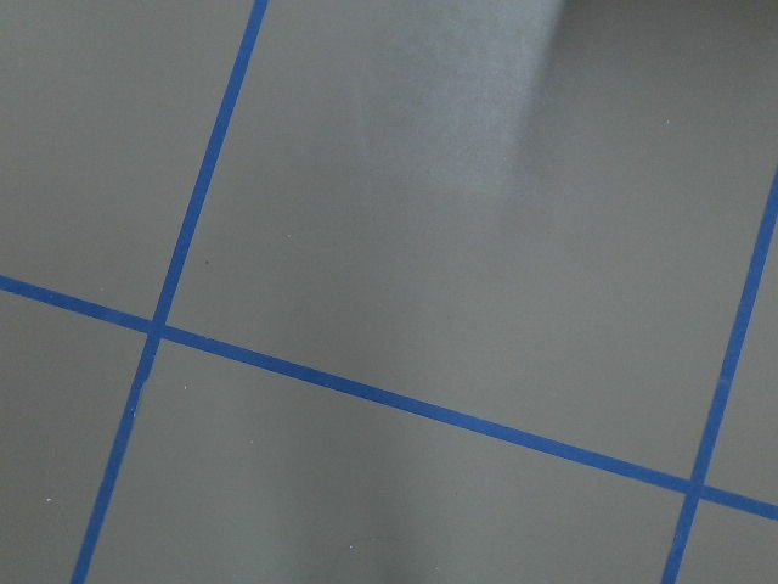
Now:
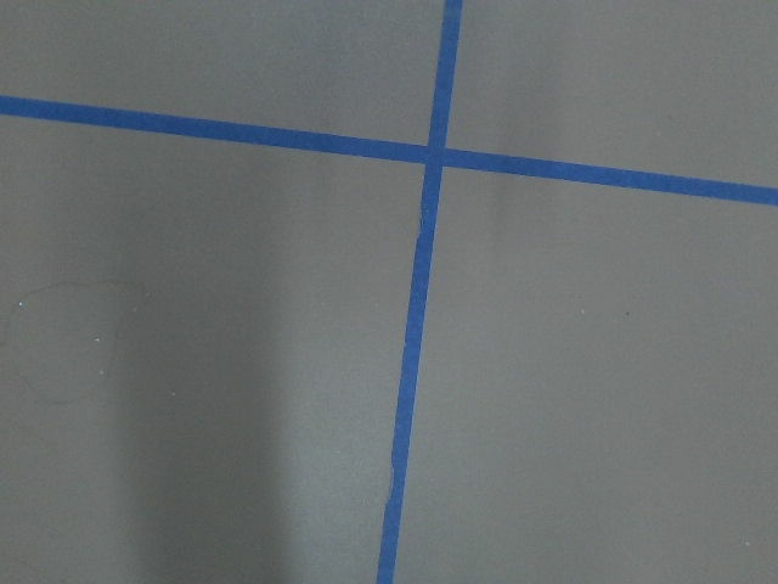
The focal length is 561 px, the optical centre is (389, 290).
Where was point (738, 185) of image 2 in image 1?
out of view
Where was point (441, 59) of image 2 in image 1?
[711, 415]
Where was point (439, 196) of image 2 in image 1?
[693, 522]
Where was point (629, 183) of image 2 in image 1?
out of view
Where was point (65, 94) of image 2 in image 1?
[418, 394]
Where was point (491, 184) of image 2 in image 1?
[737, 520]
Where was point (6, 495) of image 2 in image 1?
out of view
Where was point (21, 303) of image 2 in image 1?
[347, 546]
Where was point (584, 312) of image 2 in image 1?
out of view
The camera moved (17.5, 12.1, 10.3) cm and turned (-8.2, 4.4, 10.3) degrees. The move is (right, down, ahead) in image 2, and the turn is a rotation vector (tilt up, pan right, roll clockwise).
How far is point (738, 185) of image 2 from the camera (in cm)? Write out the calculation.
In image 1: out of view, so can't triangulate
Estimated depth ≈ 33.5 cm
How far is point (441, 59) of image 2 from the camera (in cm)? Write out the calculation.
In image 1: (711, 415)
Lens distortion: small
Without the rotation = (711, 415) rotated by (8.2, -4.4, -10.3) degrees = (661, 278)
Disparity in x = 661 − 441 = 220 px
Pixels from centre = 661 − 389 = 272 px
Depth = (focal length × move right − pixels from centre × move ahead) / disparity = (561 × 17.5 − 272 × 10.3) / 220 = (9817.5 − 2801.6) / 220 = 7015.9 / 220 = 31.9 cm
